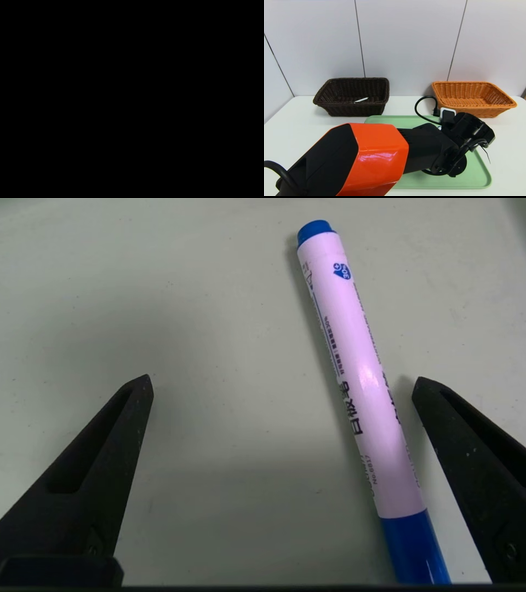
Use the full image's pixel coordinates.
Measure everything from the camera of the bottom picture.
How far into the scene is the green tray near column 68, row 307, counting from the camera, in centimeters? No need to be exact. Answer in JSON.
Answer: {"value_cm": 14}
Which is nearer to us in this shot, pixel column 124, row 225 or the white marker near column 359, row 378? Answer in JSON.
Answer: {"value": "white marker near column 359, row 378"}
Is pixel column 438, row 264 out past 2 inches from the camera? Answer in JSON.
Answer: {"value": true}
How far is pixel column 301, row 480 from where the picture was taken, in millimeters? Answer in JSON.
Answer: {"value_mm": 129}
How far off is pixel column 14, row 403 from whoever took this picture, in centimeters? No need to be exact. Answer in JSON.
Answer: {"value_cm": 14}
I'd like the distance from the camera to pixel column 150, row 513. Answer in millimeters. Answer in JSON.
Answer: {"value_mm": 128}
